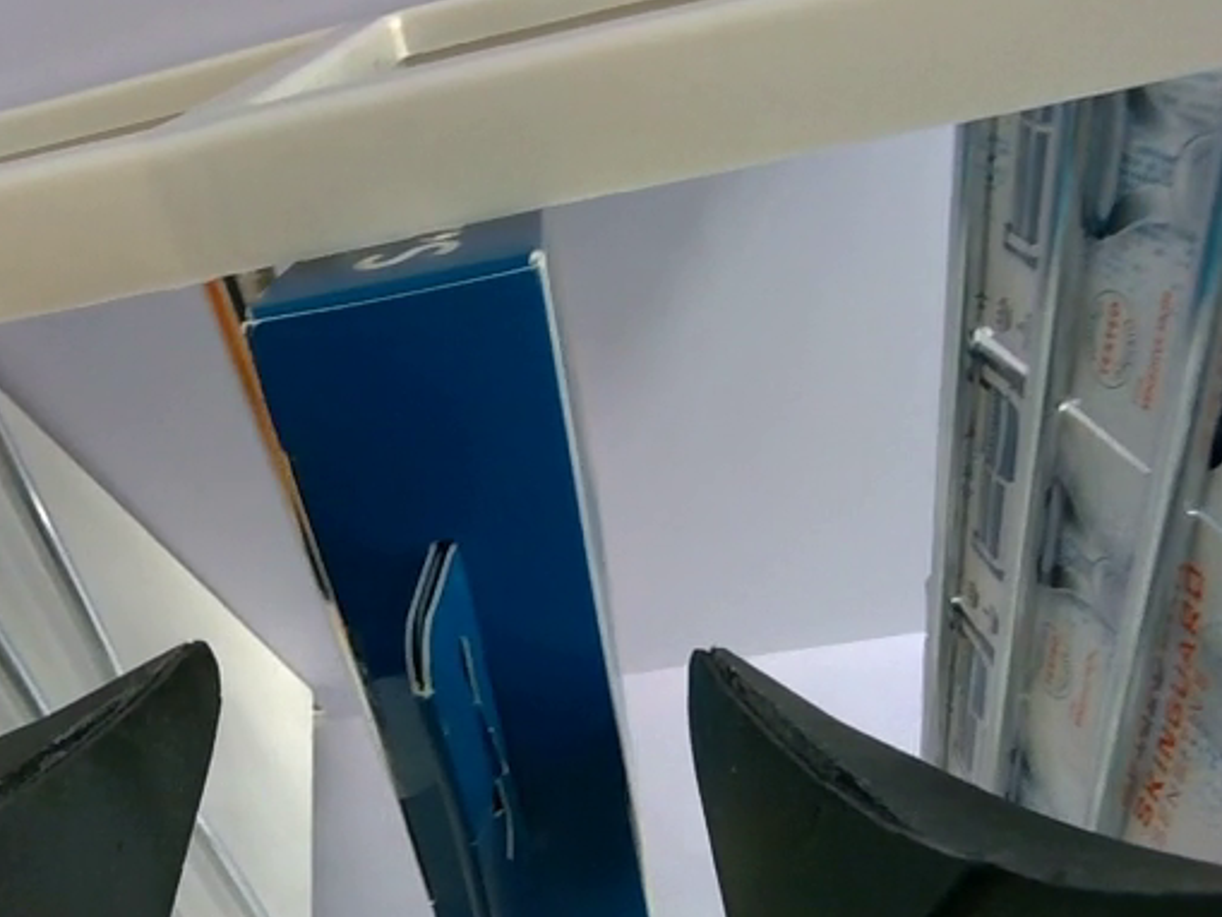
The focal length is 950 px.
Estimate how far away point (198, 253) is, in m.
0.111
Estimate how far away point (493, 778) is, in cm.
12.4
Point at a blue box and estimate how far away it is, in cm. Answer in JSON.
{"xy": [409, 356], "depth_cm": 10.2}
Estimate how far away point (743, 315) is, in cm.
38.9
